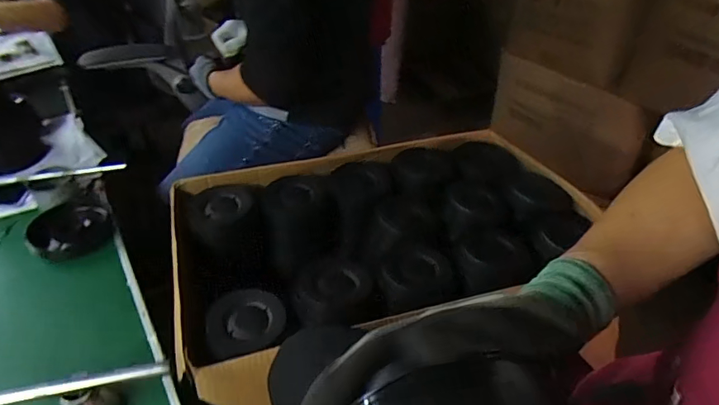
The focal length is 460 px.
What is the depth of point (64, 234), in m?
0.750
